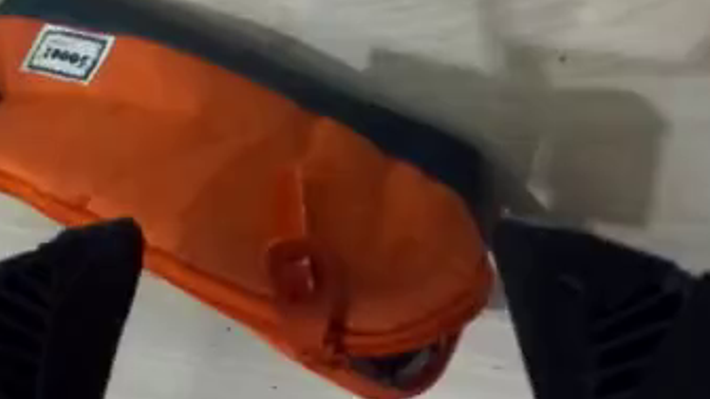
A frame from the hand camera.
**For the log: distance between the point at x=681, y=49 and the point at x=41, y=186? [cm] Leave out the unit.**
19.7

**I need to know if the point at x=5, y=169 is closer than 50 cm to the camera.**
yes

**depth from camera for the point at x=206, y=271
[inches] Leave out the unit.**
8.7

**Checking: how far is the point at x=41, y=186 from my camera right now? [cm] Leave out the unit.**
23.2

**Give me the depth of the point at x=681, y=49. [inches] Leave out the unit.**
9.2

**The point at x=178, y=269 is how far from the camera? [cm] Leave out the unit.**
22.3

